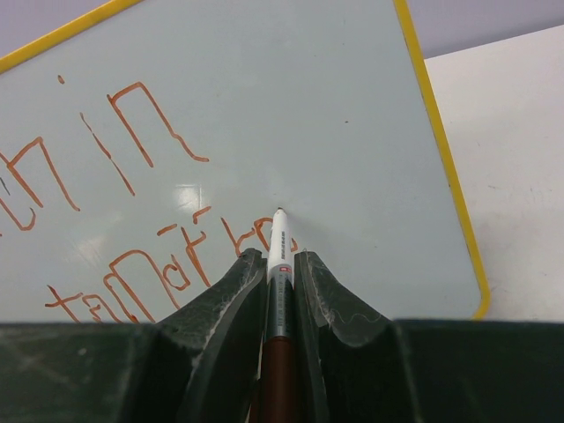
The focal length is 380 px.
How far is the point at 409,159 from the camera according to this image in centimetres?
23.0

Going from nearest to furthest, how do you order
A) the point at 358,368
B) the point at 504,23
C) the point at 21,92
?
the point at 358,368 < the point at 21,92 < the point at 504,23

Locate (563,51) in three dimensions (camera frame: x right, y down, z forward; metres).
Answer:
(0.322, -0.183, 0.426)

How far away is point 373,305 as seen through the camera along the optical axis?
27.0 cm

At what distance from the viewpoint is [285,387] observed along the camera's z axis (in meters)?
0.088

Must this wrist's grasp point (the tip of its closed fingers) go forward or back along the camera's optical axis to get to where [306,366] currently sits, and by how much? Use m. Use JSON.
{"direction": "back", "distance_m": 0.064}

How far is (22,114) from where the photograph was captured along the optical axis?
0.680 feet

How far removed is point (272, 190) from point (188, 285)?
86mm

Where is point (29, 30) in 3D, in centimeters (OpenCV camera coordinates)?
(-36.6, -26.2, 55.2)

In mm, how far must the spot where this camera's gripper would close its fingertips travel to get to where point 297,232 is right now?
96

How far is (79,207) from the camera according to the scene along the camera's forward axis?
23.0 cm

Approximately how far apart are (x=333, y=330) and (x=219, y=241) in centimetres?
18.3

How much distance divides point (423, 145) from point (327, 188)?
62 mm

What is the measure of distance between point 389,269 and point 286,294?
163 mm

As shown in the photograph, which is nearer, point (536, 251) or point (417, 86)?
point (417, 86)

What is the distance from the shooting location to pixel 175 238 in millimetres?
242

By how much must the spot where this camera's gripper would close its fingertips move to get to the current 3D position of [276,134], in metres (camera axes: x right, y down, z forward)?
(-0.003, -0.062, 0.071)

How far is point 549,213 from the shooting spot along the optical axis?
32.4 centimetres

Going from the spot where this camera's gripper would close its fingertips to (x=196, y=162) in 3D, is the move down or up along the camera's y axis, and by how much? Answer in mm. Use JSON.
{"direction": "up", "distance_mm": 47}

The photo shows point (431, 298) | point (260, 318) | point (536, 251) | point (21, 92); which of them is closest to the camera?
point (260, 318)

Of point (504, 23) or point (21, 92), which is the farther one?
point (504, 23)

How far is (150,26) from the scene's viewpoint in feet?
0.641

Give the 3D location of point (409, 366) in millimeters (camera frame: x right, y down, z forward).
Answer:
(10, 12, 30)

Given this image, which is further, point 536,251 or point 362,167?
point 536,251

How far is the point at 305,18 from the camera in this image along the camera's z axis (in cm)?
19.8

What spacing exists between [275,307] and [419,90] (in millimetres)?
162

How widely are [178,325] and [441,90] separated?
473 millimetres
